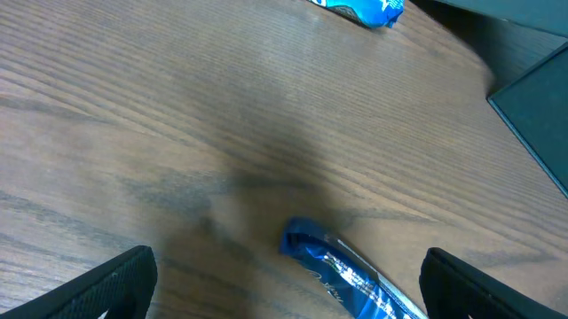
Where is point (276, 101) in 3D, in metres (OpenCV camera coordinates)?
(-0.008, -0.048, 0.235)

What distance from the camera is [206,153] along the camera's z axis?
0.206m

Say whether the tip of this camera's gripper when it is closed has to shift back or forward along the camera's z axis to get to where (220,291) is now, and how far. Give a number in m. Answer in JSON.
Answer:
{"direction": "forward", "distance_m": 0.081}

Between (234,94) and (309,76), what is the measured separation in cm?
6.9

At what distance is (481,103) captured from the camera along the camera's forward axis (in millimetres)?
293

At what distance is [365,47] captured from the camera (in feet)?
0.927

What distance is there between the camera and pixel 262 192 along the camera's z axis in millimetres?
205

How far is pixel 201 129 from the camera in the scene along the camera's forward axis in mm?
211

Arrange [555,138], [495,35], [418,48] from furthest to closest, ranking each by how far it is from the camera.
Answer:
[495,35] → [418,48] → [555,138]

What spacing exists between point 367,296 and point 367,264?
0.027 metres

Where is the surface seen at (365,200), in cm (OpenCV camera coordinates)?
(6.1, 3.1, 22.2)

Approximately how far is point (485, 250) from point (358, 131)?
5.51 inches

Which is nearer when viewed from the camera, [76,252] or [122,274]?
[122,274]

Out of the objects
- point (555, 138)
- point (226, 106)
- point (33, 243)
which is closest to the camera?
point (33, 243)

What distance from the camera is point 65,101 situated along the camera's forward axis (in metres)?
0.196

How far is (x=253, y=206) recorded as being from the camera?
200 mm

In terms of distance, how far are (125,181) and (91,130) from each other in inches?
1.71

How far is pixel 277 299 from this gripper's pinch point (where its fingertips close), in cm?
10.3

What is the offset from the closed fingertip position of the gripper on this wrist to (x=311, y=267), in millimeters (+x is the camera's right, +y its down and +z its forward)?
(17, 36, 92)

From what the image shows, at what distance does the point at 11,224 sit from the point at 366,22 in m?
0.314

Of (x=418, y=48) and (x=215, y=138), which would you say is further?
(x=418, y=48)

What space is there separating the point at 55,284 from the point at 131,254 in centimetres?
11.9

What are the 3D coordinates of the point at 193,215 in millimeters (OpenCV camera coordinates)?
(-61, 36, 188)

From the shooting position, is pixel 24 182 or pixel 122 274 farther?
pixel 24 182

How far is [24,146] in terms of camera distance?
7.09 inches

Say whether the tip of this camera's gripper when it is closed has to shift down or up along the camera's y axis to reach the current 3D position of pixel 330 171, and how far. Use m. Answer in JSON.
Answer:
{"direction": "up", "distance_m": 0.025}

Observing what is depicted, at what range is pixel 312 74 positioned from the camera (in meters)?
0.254
